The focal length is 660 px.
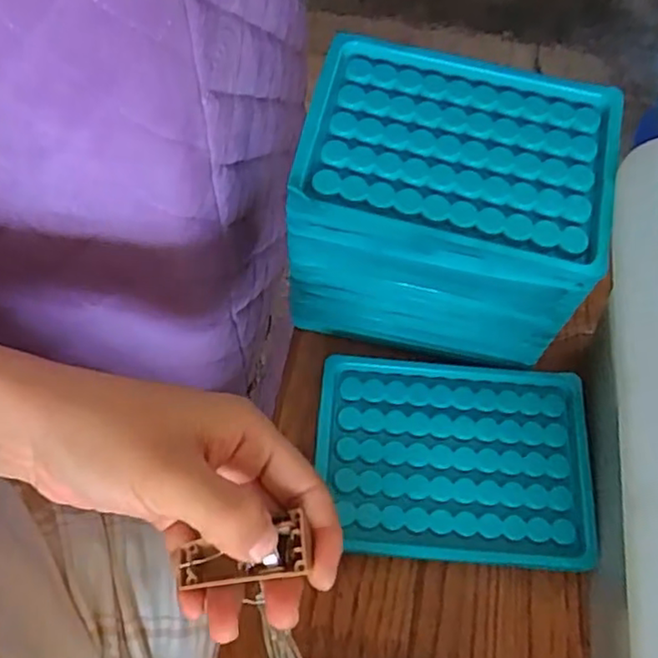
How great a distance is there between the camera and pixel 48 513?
1.125ft

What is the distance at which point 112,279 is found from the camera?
32.1 centimetres

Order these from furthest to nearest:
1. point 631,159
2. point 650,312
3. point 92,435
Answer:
point 631,159 > point 650,312 > point 92,435

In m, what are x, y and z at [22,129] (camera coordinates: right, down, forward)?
(-0.118, -0.077, 0.255)

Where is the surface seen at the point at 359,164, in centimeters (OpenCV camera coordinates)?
(1.3, -6.8, 27.5)

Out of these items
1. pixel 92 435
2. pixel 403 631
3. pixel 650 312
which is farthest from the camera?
pixel 403 631

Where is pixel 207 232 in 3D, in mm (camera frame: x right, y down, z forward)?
(-57, -45, 308)

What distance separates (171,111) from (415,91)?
0.109 m

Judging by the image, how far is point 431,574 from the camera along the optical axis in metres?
0.312

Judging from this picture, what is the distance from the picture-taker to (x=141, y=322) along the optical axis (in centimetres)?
35.0

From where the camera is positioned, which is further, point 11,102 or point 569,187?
point 569,187

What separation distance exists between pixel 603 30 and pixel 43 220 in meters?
1.181

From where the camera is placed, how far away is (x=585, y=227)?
27.0 centimetres

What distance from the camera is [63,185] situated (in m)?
0.277

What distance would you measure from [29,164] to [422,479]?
0.224 m

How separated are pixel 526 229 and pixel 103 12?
6.81 inches

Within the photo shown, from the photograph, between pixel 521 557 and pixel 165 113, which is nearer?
pixel 165 113

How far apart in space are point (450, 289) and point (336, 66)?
0.363ft

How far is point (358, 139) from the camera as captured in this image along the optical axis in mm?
281

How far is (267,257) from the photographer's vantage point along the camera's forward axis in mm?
438

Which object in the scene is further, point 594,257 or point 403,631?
point 403,631

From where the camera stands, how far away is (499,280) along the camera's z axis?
278mm

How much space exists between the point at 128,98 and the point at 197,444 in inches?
4.98
